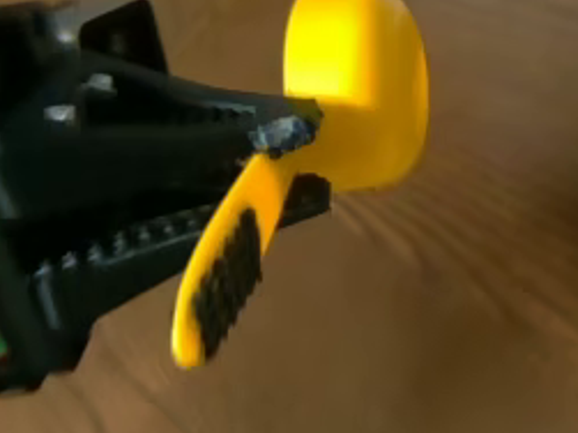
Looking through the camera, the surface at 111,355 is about 0.623 m away.
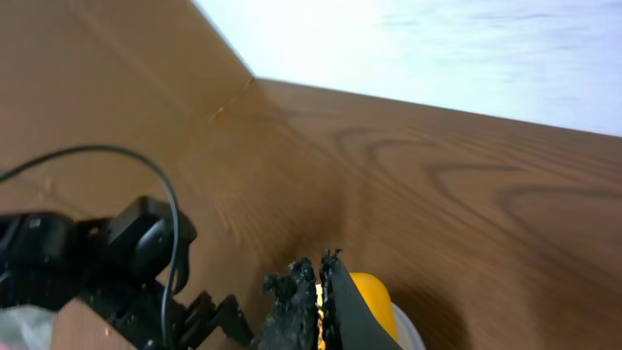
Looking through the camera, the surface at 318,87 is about 0.714 m away.
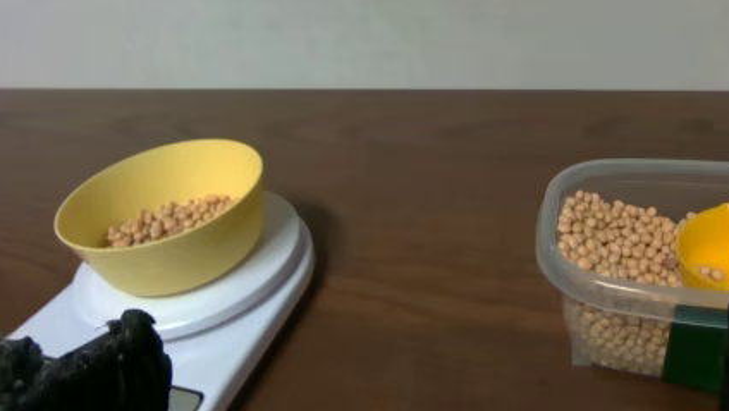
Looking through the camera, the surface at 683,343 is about 0.243 m away.
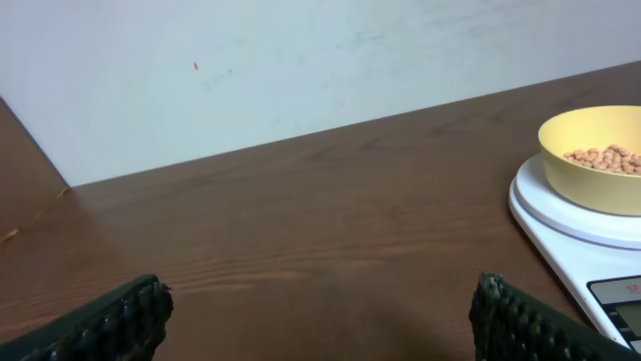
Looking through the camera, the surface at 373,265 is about 0.316 m away.
